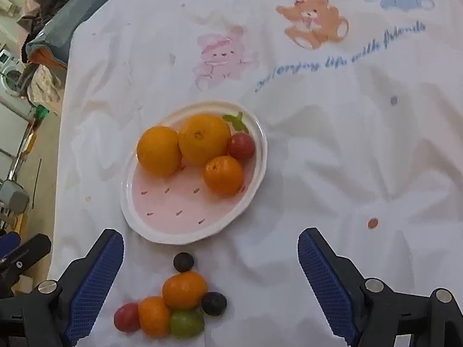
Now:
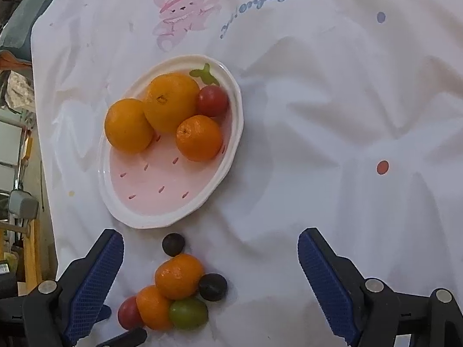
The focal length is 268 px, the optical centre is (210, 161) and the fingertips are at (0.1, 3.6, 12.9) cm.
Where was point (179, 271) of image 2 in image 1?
[187, 285]
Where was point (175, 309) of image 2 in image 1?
[175, 318]
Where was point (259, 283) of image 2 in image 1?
[258, 303]
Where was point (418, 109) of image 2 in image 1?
[409, 180]
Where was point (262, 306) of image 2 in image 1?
[257, 323]
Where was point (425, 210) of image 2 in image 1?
[402, 260]
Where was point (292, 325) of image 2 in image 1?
[282, 340]
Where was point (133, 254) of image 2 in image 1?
[139, 265]
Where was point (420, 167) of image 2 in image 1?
[403, 227]
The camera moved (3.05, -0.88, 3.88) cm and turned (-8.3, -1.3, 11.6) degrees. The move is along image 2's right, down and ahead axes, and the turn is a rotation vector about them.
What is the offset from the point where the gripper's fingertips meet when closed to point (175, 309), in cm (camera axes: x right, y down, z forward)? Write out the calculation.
Match in image 1: (175, 318)
Lens distortion: too large to triangulate
Depth ≈ 20.3 cm
Right of the camera ≈ -3.0 cm
Down from the camera ≈ 12.7 cm
From the fingertips = (right, down, depth) − fingertips = (-3.0, 12.7, 20.3) − (0.1, 3.6, 12.9) = (-3.1, 9.1, 7.4) cm
Between the fingers? no
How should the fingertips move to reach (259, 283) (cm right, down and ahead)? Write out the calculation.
Match in image 1: (258, 303)
Lens distortion: too large to triangulate
Depth ≈ 18.1 cm
Right of the camera ≈ 3.6 cm
Down from the camera ≈ 9.0 cm
From the fingertips = (right, down, depth) − fingertips = (3.6, 9.0, 18.1) − (0.1, 3.6, 12.9) = (3.5, 5.4, 5.2) cm
Between the fingers? no
